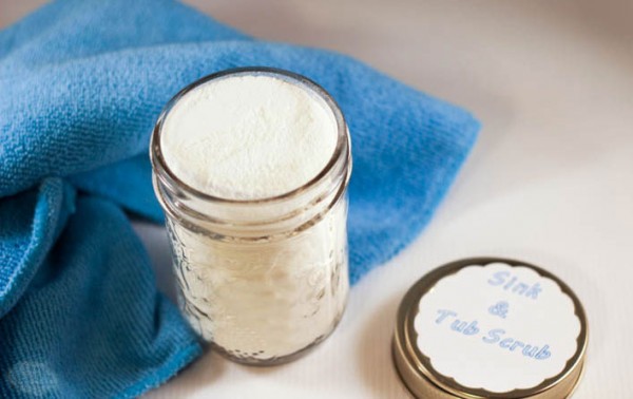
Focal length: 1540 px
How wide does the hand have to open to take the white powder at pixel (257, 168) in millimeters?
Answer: 64
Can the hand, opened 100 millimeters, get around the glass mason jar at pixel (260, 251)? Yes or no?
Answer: yes
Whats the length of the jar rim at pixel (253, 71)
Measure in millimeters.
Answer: 69
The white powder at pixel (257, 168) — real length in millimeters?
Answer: 102
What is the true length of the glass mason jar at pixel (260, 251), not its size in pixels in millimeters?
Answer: 106
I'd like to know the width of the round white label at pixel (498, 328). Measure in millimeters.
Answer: 62
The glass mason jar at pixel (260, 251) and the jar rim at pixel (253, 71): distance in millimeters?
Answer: 72
